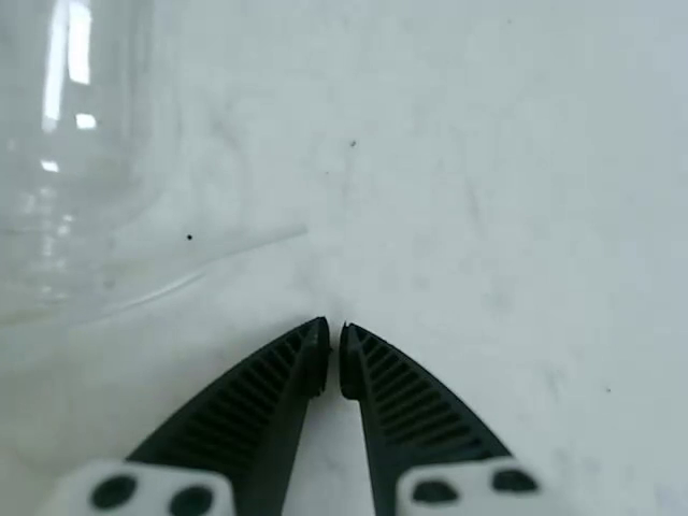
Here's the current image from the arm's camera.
### Relative to the camera, is pixel column 214, row 242 nearer than pixel column 562, row 138?
yes

### Pixel column 106, row 499 is less than 0.032 m from camera, true?
no

### Order pixel column 182, row 381 and pixel column 485, row 456 by distance to the camera: which is closest?
pixel column 485, row 456

